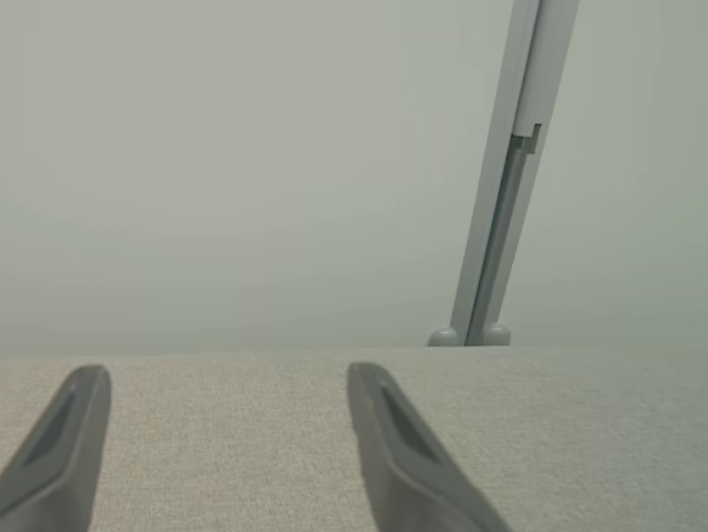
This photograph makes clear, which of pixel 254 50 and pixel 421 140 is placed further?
pixel 421 140

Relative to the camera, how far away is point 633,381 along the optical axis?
48.9cm

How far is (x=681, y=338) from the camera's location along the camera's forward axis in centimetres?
94.4

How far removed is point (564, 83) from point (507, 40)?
9.2 centimetres

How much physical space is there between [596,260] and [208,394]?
630 mm

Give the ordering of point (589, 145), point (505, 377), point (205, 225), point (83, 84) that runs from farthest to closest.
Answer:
point (589, 145) → point (205, 225) → point (83, 84) → point (505, 377)

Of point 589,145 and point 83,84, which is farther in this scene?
point 589,145

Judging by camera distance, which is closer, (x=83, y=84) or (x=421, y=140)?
(x=83, y=84)

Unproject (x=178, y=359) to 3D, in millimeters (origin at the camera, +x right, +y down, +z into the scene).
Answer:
(-138, 73, 452)

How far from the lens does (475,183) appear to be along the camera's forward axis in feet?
2.563

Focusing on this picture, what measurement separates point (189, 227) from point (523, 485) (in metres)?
0.488

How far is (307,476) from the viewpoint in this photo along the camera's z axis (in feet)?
1.073

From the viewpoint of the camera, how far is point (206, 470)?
1.059 feet

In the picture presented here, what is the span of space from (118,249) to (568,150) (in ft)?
1.844

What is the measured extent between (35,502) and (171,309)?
67.6cm

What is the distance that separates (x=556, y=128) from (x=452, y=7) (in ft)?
0.647

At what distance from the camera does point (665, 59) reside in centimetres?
79.0

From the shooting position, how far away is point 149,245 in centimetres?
68.7

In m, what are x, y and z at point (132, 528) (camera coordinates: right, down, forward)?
(-0.111, 0.133, 0.273)

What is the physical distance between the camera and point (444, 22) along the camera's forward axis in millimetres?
707

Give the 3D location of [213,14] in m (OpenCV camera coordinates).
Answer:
(-0.147, -0.263, 0.633)

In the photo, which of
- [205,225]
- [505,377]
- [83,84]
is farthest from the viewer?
[205,225]

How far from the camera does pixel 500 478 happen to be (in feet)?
1.132
